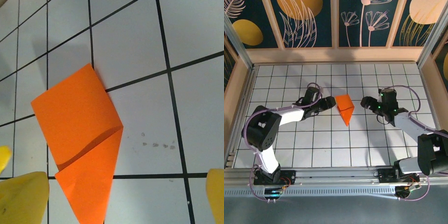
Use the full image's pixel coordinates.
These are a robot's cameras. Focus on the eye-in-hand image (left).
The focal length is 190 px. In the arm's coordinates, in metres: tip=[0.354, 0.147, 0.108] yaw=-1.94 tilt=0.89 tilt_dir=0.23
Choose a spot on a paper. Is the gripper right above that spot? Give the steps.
Paper: at (81, 137)
Where the gripper would land: (188, 168)
Error right in the image ≈ -0.122 m
Error up in the image ≈ 0.035 m
Image right, in the arm's axes = (cos(yaw), sin(yaw)) = (cos(-1.94), sin(-1.94)) = (-0.361, -0.933)
Image up, in the arm's axes = (-sin(yaw), cos(yaw)) = (0.933, -0.361)
Move = error right × image right + error up × image up = -0.122 × (-0.361, -0.933) + 0.035 × (0.933, -0.361) = (0.077, 0.101) m
New position = tip + move = (0.354, 0.147) + (0.077, 0.101) = (0.431, 0.248) m
Distance to move = √(0.077² + 0.101²) = 0.127 m
Lined up (within 0.02 m)? 0.127 ≥ 0.02, so no
